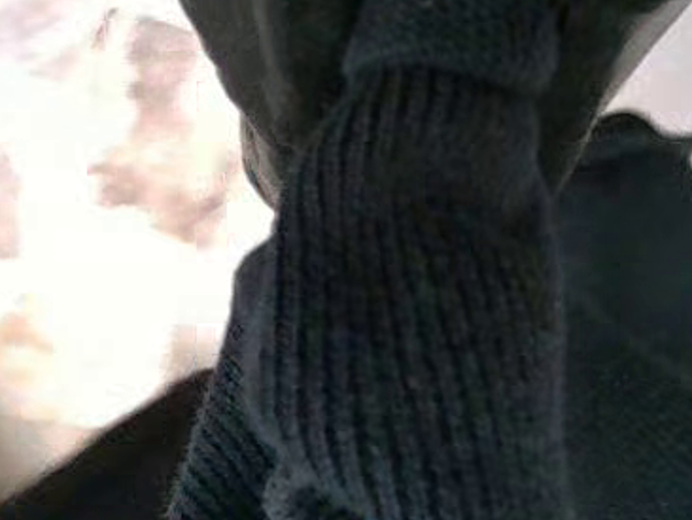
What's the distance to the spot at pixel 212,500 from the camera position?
That's 7.2 centimetres.

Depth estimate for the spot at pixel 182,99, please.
I'd say 102.2 centimetres.

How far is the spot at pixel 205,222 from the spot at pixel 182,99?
Approximately 17.2 centimetres.

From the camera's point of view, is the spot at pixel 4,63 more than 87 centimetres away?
Yep.

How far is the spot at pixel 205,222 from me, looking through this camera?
Somewhere near 106.8 centimetres.

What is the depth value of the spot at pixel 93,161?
About 113.0 centimetres.

